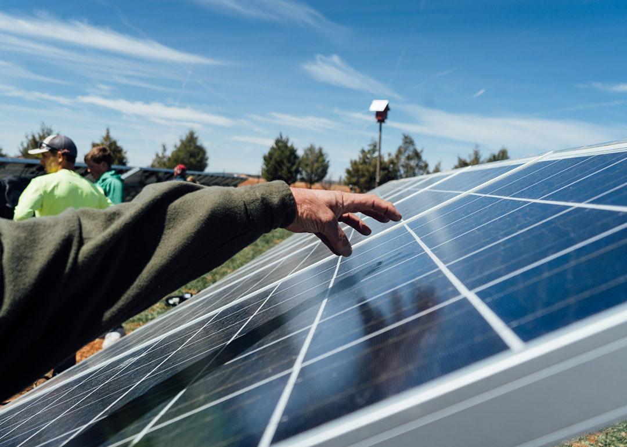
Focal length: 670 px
camera depth of the neon yellow jacket at (58, 195) - 3.4 m
more distant of the baseball cap at (56, 146) / the spot at pixel (551, 375) - The baseball cap at (56, 146)
the spot at pixel (591, 326) z distance from camera - 1.4 m
depth reading for the spot at pixel (236, 240) - 1.8 m
line length the spot at pixel (236, 240) to the baseball cap at (56, 146) - 2.2 m
